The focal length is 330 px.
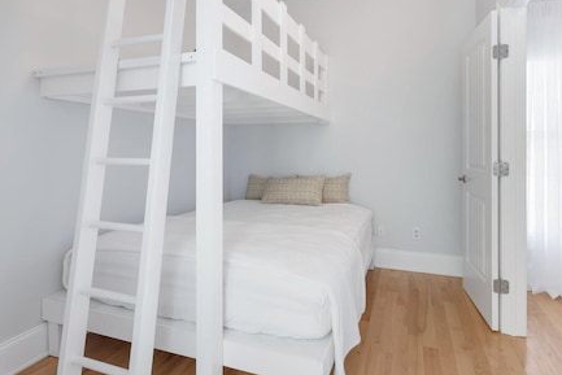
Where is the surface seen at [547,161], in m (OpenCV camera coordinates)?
(2.05, -0.20, 2.52)

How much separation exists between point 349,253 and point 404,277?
148 centimetres

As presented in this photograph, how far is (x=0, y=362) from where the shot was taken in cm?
167

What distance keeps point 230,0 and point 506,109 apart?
276 centimetres

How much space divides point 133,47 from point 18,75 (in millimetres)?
899

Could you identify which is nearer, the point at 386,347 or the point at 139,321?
the point at 139,321

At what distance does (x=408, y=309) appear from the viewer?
7.69 feet

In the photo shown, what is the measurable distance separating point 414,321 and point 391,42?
244 centimetres

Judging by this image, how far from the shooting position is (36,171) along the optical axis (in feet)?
5.91

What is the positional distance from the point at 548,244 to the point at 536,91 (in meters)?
1.20

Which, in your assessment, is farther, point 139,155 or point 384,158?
point 384,158

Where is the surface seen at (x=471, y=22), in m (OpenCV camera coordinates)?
(1.68, -1.46, 2.84)

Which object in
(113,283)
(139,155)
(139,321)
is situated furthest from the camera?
(139,155)

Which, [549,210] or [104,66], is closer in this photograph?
[104,66]

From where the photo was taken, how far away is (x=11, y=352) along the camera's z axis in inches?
67.2

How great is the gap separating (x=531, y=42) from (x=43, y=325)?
12.5 ft

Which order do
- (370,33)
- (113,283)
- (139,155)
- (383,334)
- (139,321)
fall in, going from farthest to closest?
(370,33) > (139,155) > (383,334) > (113,283) > (139,321)

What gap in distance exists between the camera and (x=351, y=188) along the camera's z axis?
10.9 ft

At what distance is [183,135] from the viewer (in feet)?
9.76

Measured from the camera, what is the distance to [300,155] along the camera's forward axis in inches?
137

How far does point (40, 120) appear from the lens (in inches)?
71.1

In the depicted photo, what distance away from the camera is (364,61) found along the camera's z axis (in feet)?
10.5

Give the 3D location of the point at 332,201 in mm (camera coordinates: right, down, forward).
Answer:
(497, 129, 3163)
